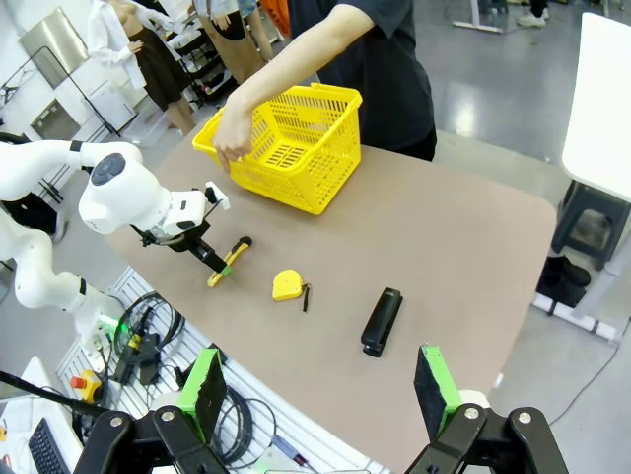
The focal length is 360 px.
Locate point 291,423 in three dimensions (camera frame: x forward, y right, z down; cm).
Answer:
(71.0, -5.2, 38.3)

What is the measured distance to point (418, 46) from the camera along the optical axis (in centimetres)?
277.7

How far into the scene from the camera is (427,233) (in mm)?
691

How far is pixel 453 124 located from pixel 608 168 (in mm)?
1627

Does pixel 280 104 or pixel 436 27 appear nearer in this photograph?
pixel 280 104

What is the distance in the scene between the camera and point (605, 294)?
1235 millimetres

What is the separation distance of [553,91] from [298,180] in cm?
246.2

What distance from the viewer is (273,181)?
2.397 feet

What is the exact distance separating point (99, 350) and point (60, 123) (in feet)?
12.84

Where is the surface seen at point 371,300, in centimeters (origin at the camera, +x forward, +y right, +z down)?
(65.4, 10.4, 10.1)

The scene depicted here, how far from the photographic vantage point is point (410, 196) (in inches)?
29.66

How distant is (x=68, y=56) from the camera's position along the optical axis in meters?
3.18

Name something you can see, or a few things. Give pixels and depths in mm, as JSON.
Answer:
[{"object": "polished grey floor", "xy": [494, 79], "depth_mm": 2265}, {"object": "basket", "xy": [325, 149], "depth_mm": 683}, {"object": "red push button", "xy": [77, 382], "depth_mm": 828}]

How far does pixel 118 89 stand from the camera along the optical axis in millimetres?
3798

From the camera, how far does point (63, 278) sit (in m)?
0.82

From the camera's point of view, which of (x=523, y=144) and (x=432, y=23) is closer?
(x=523, y=144)

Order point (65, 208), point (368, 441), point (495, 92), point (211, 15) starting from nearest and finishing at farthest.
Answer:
point (368, 441)
point (211, 15)
point (495, 92)
point (65, 208)

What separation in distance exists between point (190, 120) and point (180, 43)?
0.79 m
